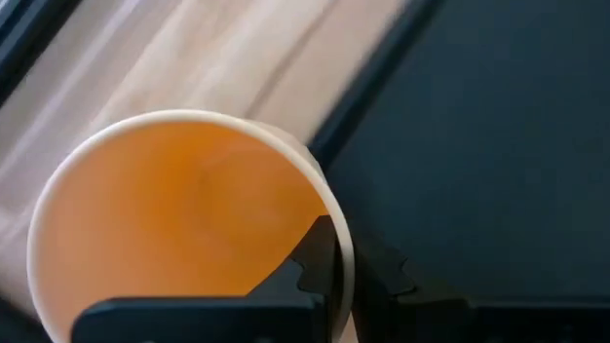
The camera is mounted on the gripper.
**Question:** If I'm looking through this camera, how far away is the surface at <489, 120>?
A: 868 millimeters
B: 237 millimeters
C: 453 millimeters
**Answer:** B

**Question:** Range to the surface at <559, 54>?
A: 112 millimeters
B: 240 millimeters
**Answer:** B

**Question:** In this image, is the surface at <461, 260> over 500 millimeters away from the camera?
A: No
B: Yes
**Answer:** A

